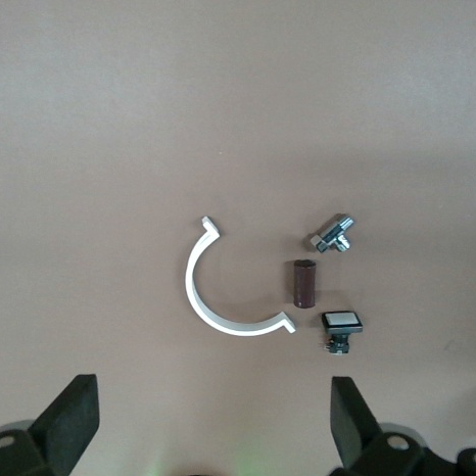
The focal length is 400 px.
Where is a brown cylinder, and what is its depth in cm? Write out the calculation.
Location: (304, 268)
Edges: (304, 259), (304, 307)
Span in the image = 307 - 259 = 48 px
Actual span ≈ 6.5 cm
Distance from the camera = focal length × actual span / span in the image = 400 × 6.5 / 48 = 54.2 cm
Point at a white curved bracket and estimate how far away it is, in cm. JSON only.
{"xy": [221, 324], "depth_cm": 54.6}
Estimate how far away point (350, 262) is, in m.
0.544
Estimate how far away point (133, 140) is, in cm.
48.4
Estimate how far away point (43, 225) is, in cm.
51.2
